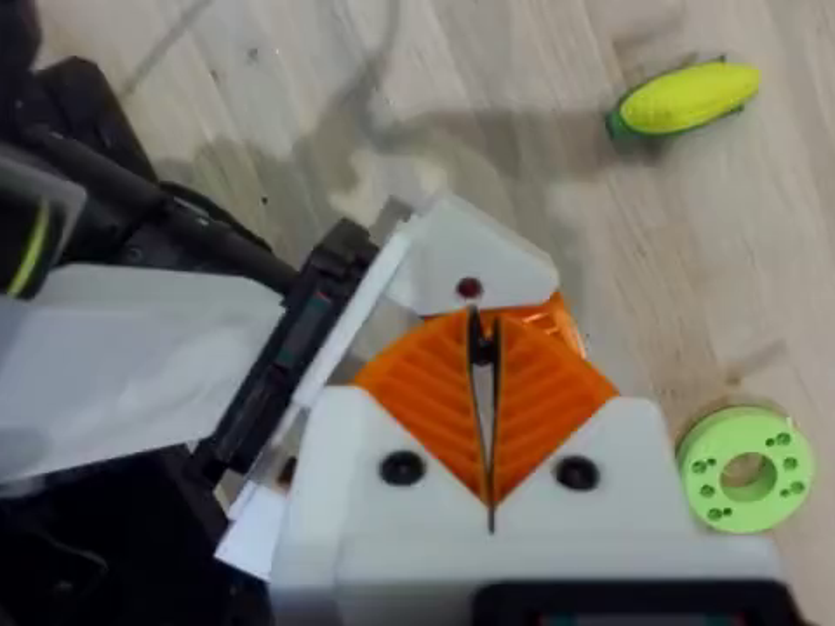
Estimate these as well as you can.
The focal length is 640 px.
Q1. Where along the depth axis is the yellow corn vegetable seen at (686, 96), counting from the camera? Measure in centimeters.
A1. The yellow corn vegetable seen at (686, 96) sits about 35.9 cm away.

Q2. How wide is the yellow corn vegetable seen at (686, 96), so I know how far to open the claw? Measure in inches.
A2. I'd put it at 1.4 in.

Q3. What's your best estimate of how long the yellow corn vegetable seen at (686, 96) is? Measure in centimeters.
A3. 9.1 cm or so.

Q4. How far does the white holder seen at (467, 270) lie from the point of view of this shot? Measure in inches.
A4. 8.7 in, roughly.

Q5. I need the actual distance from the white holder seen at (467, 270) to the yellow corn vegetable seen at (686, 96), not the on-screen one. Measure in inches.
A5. Straight line: 8.4 in.

